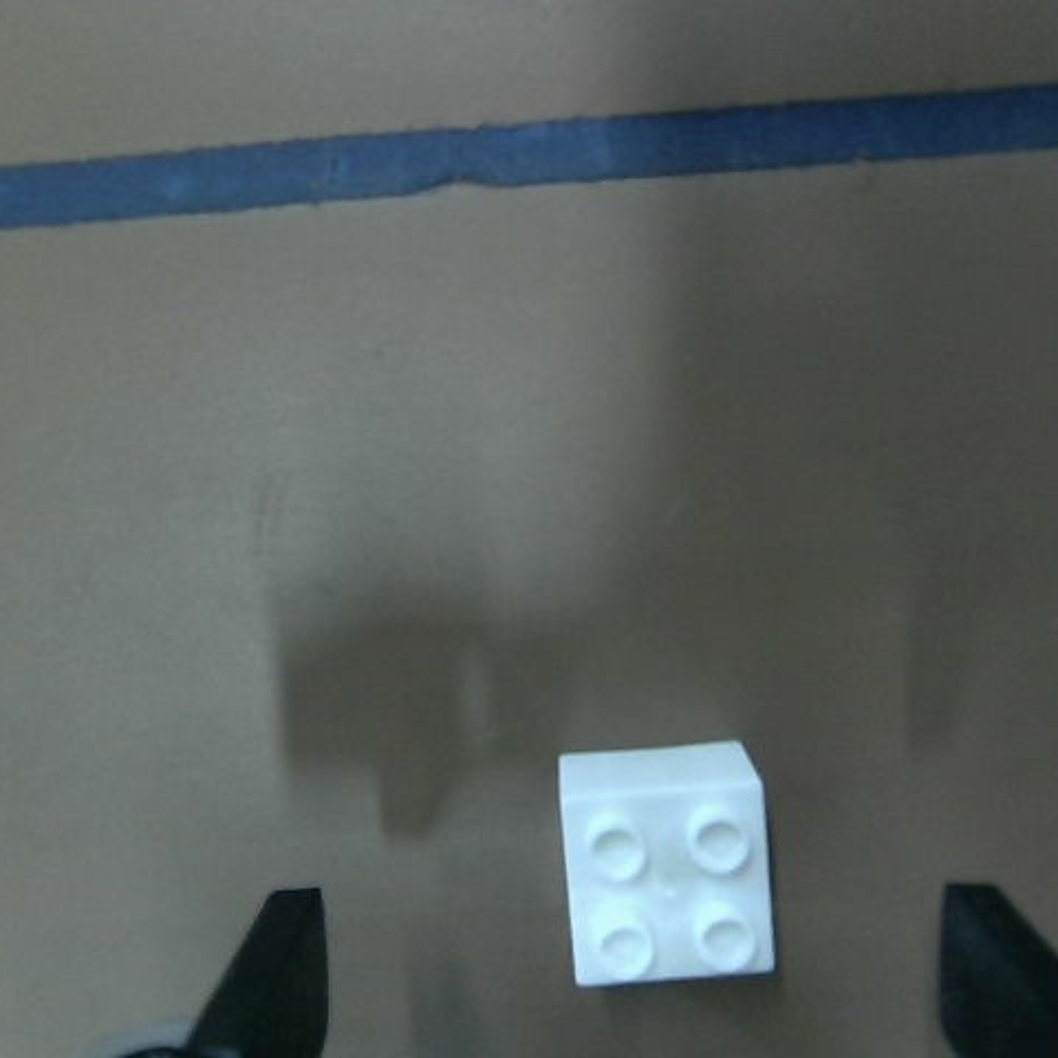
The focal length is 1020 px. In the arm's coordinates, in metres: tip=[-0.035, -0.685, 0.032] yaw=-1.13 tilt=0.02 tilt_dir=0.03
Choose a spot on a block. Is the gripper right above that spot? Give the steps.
Block: at (664, 825)
Going straight down, the gripper lands at: (636, 890)
Offset right in the picture ≈ 0.005 m
Offset up in the picture ≈ 0.011 m
Picture right, in the arm's axes = (cos(yaw), sin(yaw)) = (cos(-1.13), sin(-1.13)) = (0.427, -0.904)
Picture up, in the arm's axes = (-sin(yaw), cos(yaw)) = (0.904, 0.427)
Move = offset right × picture right + offset up × picture up = 0.005 × (0.427, -0.904) + 0.011 × (0.904, 0.427) = (0.012, 0.000) m
Target = tip + move = (-0.035, -0.685) + (0.012, 0.000) = (-0.023, -0.685) m
Length of the move = √(0.012² + 0.000²) = 0.012 m
Lined up (within 0.02 m)? 0.012 < 0.02, so yes
